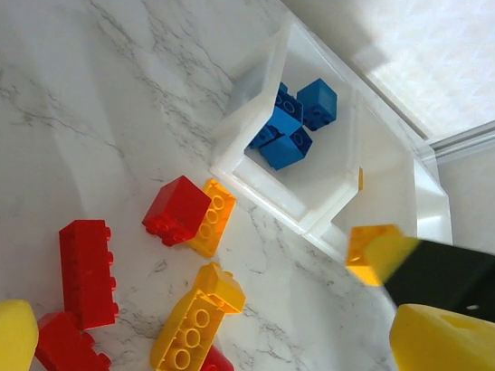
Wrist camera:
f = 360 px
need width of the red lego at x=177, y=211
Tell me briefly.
Close to 4.2 cm.
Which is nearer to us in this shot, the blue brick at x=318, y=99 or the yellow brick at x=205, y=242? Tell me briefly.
The yellow brick is nearer.
